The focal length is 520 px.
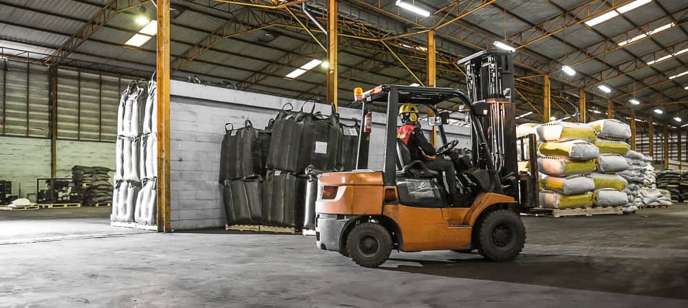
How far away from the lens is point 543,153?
477 inches

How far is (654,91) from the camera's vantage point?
106 ft

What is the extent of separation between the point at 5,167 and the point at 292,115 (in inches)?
651

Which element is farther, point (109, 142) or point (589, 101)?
point (589, 101)

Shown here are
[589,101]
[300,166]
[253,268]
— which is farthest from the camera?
[589,101]

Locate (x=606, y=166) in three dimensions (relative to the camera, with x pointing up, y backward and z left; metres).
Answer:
(-0.29, -12.47, -6.31)

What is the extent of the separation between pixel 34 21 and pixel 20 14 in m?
0.71

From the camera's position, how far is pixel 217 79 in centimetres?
2461

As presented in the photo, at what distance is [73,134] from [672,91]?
3426cm

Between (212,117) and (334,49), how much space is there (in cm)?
413

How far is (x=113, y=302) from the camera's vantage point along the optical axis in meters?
3.88

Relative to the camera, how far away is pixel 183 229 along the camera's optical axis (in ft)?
31.4

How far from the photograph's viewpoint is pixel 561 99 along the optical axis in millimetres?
31953

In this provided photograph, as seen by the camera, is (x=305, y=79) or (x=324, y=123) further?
(x=305, y=79)

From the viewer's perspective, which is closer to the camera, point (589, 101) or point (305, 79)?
point (305, 79)

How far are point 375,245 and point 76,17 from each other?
688 inches

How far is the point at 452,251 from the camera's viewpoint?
21.9 ft

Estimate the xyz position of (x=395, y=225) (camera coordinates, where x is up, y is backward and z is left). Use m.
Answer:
(-0.75, -5.47, -0.55)

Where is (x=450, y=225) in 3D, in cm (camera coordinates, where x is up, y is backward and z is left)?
(-76, -555, -114)

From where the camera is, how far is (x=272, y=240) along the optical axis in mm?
7984

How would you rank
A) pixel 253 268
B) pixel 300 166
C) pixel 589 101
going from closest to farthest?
1. pixel 253 268
2. pixel 300 166
3. pixel 589 101

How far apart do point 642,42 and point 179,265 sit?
2374 centimetres

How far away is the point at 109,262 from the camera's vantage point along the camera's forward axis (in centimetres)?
589
